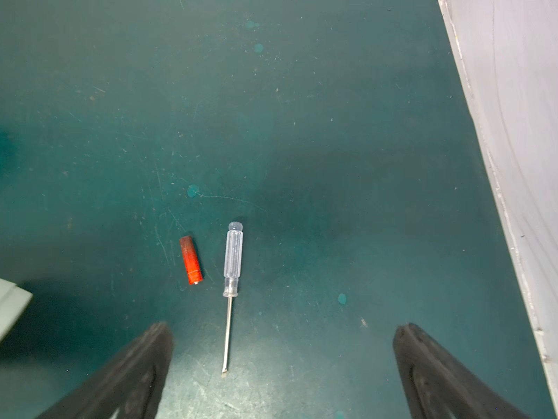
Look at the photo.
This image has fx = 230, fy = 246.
When the point at (360, 343) and the green desk at (299, 126) are compared by camera distance, the farther is the green desk at (299, 126).
The camera is separated from the point at (295, 287) by 27.4 centimeters.
Straight-line distance, the screwdriver at (233, 261) to the point at (135, 166): 17.5 centimeters.
Of the point at (538, 216) and the point at (40, 345), the camera is farther from the point at (538, 216).
The camera is separated from the screwdriver at (233, 261) by 27.0 centimeters.
Measured in 3D, the distance from the point at (188, 84) to the green desk at (299, 126) is 17.3 centimeters.
In this image, the depth of the battery at (191, 261) is roughly 26.9 centimeters.
From the look of it, the point at (135, 166) is 30.0 centimeters from the camera.
